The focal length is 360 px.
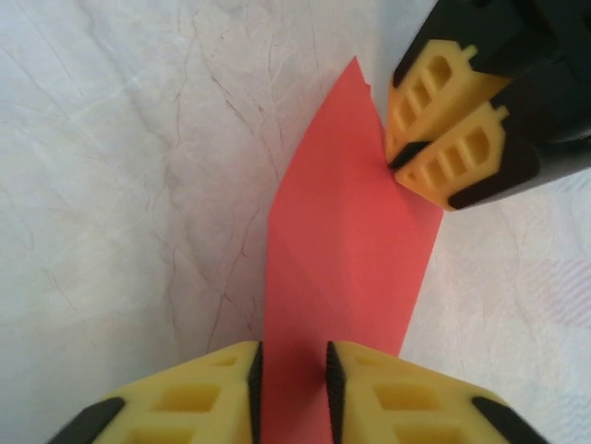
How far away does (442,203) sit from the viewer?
0.135m

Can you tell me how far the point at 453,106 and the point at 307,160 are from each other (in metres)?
0.052

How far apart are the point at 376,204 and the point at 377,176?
13 mm

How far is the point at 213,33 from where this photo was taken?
11.6 centimetres

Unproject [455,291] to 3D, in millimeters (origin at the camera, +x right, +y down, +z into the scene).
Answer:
(89, 37, 194)

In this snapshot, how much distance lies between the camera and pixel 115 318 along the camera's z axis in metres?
0.094

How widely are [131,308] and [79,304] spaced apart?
0.041 feet

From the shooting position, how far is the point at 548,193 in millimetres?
286

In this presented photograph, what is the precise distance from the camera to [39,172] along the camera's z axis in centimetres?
8.6

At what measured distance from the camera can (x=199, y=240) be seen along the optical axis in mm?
110

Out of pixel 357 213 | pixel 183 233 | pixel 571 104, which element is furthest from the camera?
pixel 357 213

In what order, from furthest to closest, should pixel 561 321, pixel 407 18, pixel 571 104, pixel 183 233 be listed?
pixel 561 321 > pixel 407 18 > pixel 183 233 > pixel 571 104

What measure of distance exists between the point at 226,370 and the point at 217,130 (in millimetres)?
73

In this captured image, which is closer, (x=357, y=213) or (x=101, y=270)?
(x=101, y=270)

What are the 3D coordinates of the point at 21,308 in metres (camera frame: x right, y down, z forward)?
(-0.062, 0.020, 0.083)

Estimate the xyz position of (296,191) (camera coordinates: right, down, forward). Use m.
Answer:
(0.002, -0.012, 0.132)

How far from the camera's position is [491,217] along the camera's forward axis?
224 millimetres

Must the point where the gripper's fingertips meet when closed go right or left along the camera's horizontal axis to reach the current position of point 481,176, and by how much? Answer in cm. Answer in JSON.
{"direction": "right", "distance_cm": 5.8}

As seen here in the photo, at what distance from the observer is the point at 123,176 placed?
0.320 ft

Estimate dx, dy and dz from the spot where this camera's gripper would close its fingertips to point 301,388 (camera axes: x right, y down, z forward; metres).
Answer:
(0.002, 0.021, 0.030)

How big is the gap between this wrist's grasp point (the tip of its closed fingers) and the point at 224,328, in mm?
30

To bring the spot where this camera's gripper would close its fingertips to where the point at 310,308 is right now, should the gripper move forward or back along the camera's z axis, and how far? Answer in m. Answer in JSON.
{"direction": "forward", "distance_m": 0.037}

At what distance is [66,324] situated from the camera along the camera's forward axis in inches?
3.46

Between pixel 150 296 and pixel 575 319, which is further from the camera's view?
pixel 575 319

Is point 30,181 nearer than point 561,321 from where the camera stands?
Yes

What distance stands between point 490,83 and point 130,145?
10.9 cm

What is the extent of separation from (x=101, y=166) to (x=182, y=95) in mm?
32
